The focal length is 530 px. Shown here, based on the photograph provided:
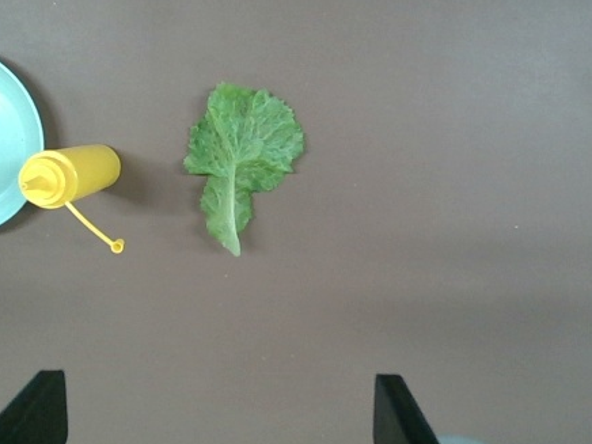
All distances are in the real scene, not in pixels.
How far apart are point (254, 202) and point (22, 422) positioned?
44.9 cm

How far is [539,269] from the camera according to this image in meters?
0.60

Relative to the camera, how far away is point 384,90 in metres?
0.55

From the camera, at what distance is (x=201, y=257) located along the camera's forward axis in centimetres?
57.2

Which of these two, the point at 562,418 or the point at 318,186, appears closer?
the point at 318,186

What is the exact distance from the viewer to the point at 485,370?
618 millimetres

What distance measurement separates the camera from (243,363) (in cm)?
59.9

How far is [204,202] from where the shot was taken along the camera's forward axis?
0.54m

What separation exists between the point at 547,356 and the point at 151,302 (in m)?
0.45

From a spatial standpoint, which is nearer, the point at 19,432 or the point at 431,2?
the point at 19,432

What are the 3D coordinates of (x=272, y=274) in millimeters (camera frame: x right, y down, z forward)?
(-27, 58, 581)

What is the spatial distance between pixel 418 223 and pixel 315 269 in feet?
0.40

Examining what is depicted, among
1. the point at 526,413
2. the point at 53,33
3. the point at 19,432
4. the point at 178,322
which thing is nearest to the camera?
the point at 19,432

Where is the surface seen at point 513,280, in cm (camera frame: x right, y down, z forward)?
(23.9, 6.4, 59.8)

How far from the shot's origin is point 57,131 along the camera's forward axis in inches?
21.07

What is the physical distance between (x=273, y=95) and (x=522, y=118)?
26.3cm

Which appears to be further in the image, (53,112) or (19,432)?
(53,112)

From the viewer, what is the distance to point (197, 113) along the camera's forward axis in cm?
54.1

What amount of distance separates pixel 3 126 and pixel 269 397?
0.41m

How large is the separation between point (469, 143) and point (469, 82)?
2.50 inches

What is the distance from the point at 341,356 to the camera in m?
0.60

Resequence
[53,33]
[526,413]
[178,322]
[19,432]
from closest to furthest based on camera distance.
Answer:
[19,432]
[53,33]
[178,322]
[526,413]

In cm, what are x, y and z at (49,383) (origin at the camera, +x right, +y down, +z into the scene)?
(-6.6, 4.3, 13.7)
